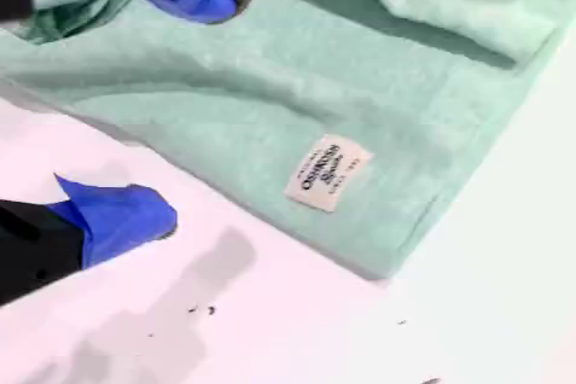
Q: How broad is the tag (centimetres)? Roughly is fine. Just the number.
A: 2
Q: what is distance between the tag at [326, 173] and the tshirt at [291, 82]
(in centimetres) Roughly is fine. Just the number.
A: 4
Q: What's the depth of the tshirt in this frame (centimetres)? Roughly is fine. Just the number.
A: 19
